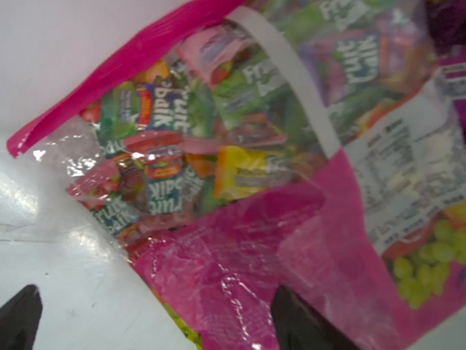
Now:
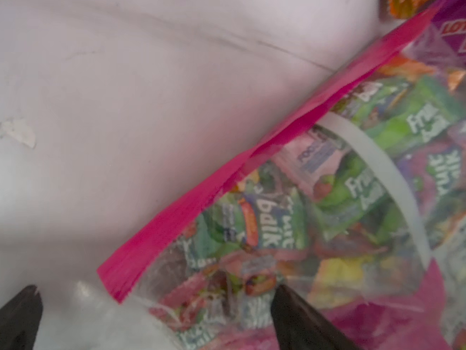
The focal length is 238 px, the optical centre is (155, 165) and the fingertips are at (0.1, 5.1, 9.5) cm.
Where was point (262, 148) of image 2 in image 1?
[161, 36]
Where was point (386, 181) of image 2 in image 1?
[284, 67]
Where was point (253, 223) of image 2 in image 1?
[148, 106]
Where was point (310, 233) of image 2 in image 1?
[212, 123]
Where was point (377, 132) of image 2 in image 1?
[287, 22]
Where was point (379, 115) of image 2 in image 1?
[295, 6]
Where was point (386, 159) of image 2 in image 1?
[288, 46]
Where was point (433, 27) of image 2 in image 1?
out of view
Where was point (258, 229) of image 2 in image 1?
[151, 111]
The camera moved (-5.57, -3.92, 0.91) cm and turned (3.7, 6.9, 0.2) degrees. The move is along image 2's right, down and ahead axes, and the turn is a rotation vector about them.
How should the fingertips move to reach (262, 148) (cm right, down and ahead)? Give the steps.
In image 1: (161, 36)
Lens distortion: small
Corrected for the turn = (161, 36) rotated by (-3.7, -6.9, -0.2) degrees = (132, 55)
Shift in x = 132 - 262 = -130 px
Pixels from centre = 132 - 155 = -23 px
Depth = (focal length × move right - pixels from centre × move ahead) / shift = (238 × (-5.57) - (-23) × 0.91) / (-130) = (-1325.66 - (-20.93)) / (-130) = -1304.73 / (-130) = 10.0 cm
Right of the camera = (x - centre x) × depth / focal length = (262 - 155) × 10.0 / 238 = 4.5 cm
Down from the camera = (y - centre y) × depth / focal length = (148 - 165) × 10.0 / 238 = -0.7 cm
Offset = (right, down, depth) - fingertips = (4.5, -0.7, 10.0) - (0.1, 5.1, 9.5) = (4.4, -5.8, 0.5) cm
Would closing now pinch that exact spot? no
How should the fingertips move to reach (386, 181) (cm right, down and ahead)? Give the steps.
In image 1: (284, 67)
Lens distortion: small
Corrected for the turn = (284, 67) rotated by (-3.7, -6.9, -0.2) degrees = (246, 89)
Shift in x = 246 - 386 = -140 px
Pixels from centre = 246 - 155 = 91 px
Depth = (focal length × move right - pixels from centre × move ahead) / shift = (238 × (-5.57) - 91 × 0.91) / (-140) = (-1325.66 - 82.81) / (-140) = -1408.47 / (-140) = 10.1 cm
Right of the camera = (x - centre x) × depth / focal length = (386 - 155) × 10.1 / 238 = 9.8 cm
Down from the camera = (y - centre y) × depth / focal length = (181 - 165) × 10.1 / 238 = 0.7 cm
Offset = (right, down, depth) - fingertips = (9.8, 0.7, 10.1) - (0.1, 5.1, 9.5) = (9.7, -4.4, 0.6) cm
Would closing now pinch that exact spot? no
